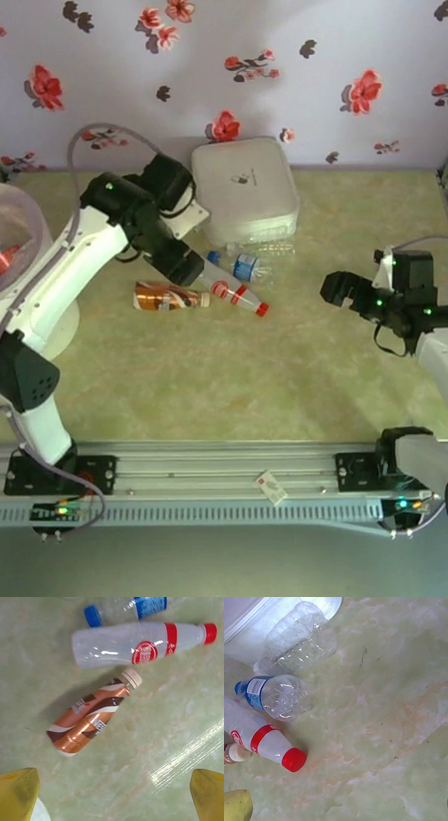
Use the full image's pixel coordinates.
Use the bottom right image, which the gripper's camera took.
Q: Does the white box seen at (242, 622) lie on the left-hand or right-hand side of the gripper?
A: Left.
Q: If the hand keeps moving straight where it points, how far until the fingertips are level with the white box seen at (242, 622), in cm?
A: 22 centimeters.
